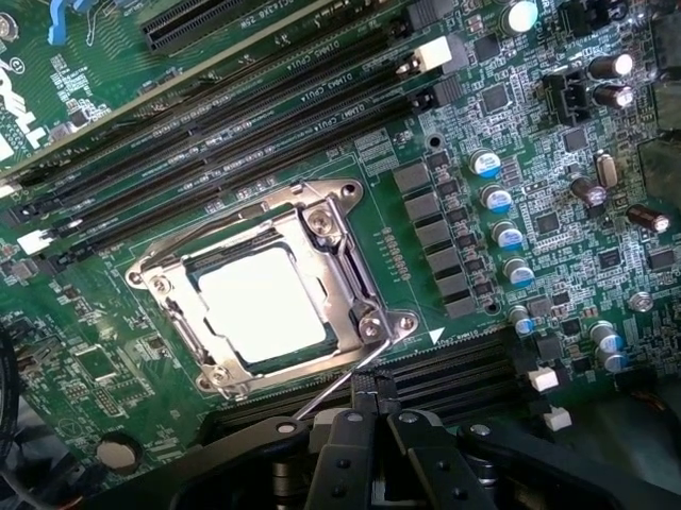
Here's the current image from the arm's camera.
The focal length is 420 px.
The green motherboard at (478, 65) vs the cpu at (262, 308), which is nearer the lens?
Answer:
The green motherboard.
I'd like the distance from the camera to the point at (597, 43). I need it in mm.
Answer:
Around 119mm.
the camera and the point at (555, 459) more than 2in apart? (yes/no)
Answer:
Yes.
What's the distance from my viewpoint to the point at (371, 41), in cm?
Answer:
Around 12cm.
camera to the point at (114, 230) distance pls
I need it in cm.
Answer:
Around 16cm.
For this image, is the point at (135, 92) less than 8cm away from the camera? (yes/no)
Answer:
No.
